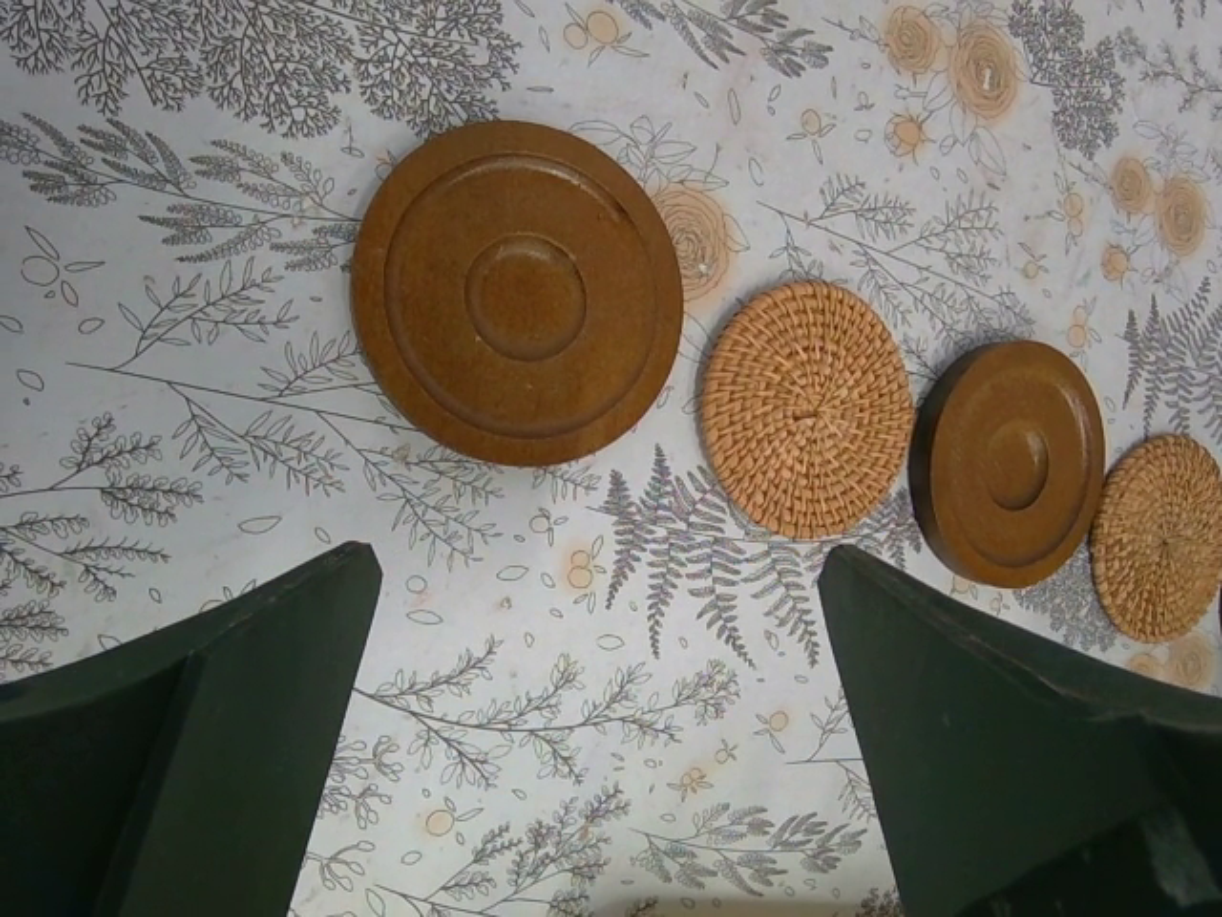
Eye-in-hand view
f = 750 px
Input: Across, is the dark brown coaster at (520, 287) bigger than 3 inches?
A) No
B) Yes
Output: B) Yes
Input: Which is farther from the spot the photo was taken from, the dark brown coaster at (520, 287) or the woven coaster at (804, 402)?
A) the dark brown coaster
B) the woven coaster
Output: B) the woven coaster
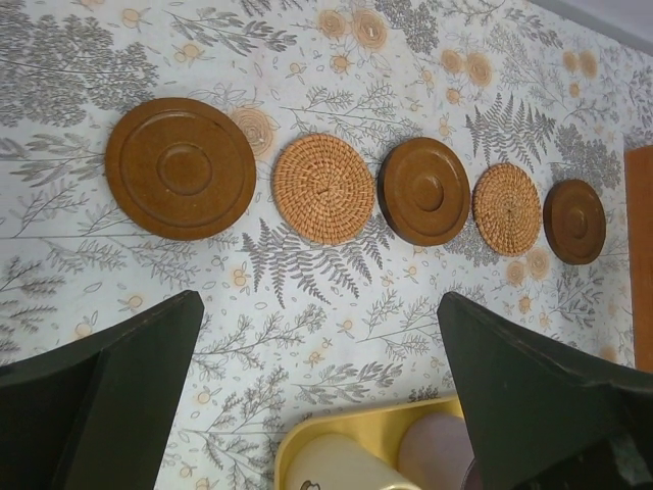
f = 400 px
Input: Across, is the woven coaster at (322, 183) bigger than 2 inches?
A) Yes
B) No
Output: A) Yes
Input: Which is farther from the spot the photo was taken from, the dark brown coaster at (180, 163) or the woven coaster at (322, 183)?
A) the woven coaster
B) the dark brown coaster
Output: A) the woven coaster
